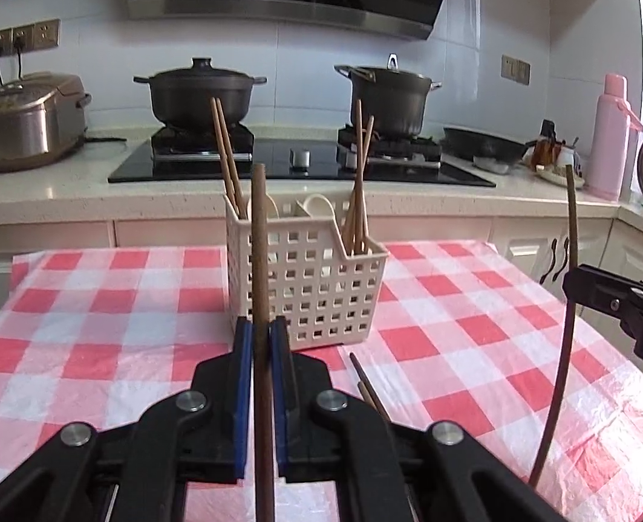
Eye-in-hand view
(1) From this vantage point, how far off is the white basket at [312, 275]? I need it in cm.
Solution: 33.9 centimetres
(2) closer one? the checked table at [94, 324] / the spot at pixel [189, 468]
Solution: The spot at pixel [189, 468]
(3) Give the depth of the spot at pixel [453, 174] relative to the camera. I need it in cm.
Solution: 83.7 centimetres
